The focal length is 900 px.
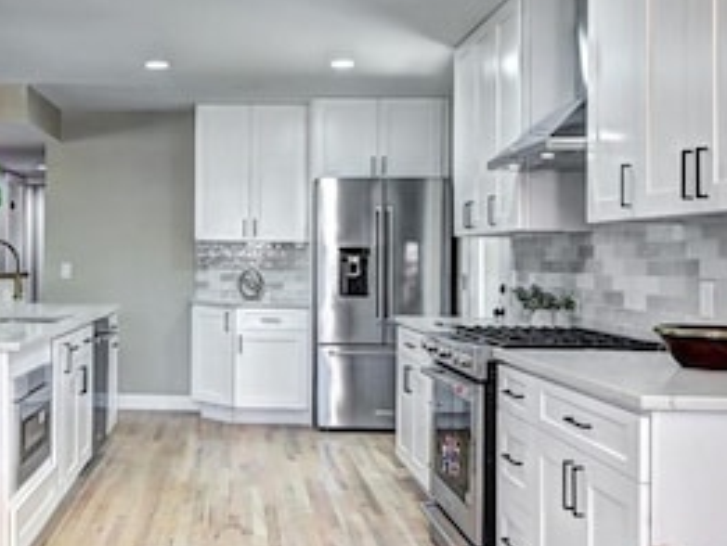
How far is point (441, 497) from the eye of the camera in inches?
159

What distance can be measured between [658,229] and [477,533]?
1285 mm

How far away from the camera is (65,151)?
6804mm

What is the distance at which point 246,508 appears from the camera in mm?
4430

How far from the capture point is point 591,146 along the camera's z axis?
3.34 metres

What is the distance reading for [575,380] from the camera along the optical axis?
270cm

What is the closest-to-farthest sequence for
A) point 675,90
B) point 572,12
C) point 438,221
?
point 675,90 < point 572,12 < point 438,221

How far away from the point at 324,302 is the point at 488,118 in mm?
2174

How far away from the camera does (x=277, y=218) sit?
21.6ft

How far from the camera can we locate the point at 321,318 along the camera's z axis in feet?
20.7

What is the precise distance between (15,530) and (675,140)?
2536mm

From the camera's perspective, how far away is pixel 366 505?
4602 millimetres

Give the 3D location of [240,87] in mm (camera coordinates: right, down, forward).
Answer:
(-840, -1266, 6057)

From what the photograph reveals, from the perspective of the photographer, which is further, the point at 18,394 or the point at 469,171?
the point at 469,171

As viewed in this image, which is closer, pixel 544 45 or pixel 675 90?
pixel 675 90

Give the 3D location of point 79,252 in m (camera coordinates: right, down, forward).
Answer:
(-2.24, -0.16, 6.86)

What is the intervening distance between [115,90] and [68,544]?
330cm

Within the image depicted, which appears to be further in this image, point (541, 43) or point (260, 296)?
point (260, 296)

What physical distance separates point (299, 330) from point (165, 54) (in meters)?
2.33

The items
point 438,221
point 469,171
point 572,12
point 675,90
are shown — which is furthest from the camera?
point 438,221

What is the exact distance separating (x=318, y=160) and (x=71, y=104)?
193cm

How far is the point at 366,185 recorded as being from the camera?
20.8ft

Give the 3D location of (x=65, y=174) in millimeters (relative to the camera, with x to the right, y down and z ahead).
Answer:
(-2357, -782, 6830)
